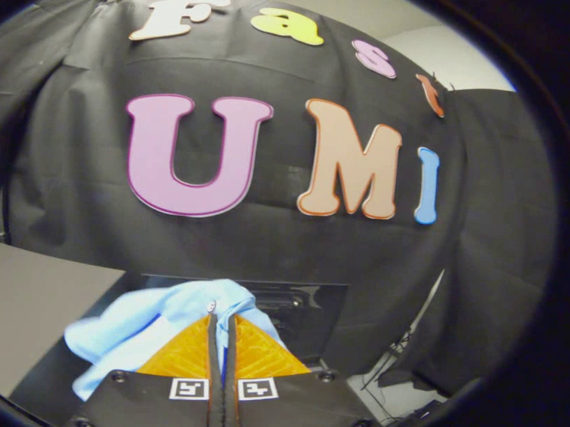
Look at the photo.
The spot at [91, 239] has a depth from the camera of 37.1 centimeters.
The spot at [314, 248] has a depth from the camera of 53.2 centimeters.
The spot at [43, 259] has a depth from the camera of 19.1 centimeters.
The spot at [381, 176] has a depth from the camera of 55.4 centimeters.
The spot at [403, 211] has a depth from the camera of 62.0 centimeters.
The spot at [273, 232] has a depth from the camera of 49.3 centimeters.
